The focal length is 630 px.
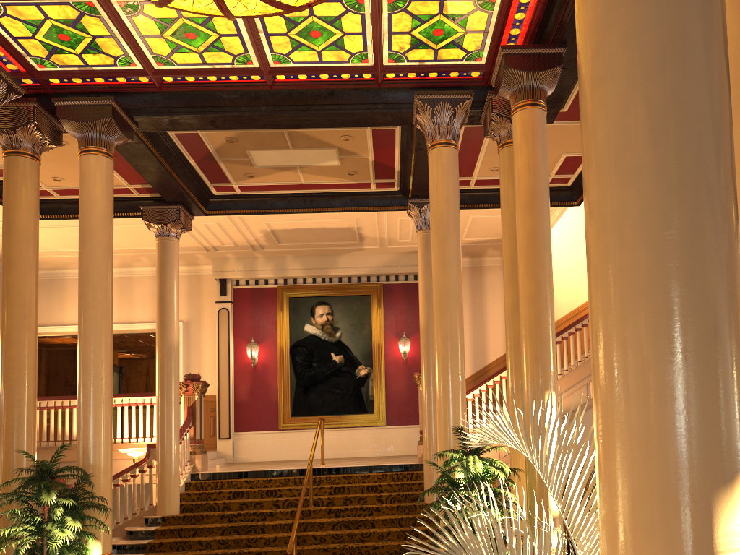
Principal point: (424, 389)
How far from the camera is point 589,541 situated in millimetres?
1996

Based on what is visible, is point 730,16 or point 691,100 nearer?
point 691,100

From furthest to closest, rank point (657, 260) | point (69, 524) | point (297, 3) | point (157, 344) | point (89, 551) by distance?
point (157, 344), point (89, 551), point (69, 524), point (297, 3), point (657, 260)

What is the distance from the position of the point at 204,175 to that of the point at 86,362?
423 centimetres

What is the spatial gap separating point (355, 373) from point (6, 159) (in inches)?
351

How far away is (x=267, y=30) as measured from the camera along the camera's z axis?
6313 mm

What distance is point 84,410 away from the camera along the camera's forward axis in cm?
680

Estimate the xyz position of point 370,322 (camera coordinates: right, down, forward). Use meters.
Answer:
(-1.21, -1.61, 15.14)

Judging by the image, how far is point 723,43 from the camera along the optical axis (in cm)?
146

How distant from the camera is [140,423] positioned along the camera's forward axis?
11.3m

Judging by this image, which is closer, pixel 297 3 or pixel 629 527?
pixel 629 527

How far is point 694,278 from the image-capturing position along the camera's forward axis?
4.50 ft

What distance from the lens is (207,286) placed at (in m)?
15.3

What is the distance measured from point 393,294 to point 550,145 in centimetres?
664

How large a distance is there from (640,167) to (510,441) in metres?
0.87

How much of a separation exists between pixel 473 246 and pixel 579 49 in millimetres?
13214

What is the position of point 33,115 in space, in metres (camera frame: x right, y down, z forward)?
(-4.25, -2.98, 6.86)

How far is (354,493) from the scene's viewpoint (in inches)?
415

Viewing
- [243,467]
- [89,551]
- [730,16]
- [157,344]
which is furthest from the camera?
[243,467]

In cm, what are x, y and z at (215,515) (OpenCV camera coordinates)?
(-316, 198, 984)

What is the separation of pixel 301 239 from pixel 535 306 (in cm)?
854

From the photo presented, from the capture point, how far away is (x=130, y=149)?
8147 mm

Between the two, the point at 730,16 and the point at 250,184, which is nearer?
the point at 730,16
